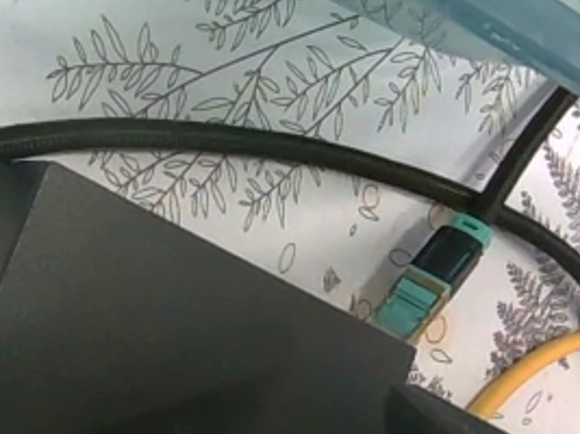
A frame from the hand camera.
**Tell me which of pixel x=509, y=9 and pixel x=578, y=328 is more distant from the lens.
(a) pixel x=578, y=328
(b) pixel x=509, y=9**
a

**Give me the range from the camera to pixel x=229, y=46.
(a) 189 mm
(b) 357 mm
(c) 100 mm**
a

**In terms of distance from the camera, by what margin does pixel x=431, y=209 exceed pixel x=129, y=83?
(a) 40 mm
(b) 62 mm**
b

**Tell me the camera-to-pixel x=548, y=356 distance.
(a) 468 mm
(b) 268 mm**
b

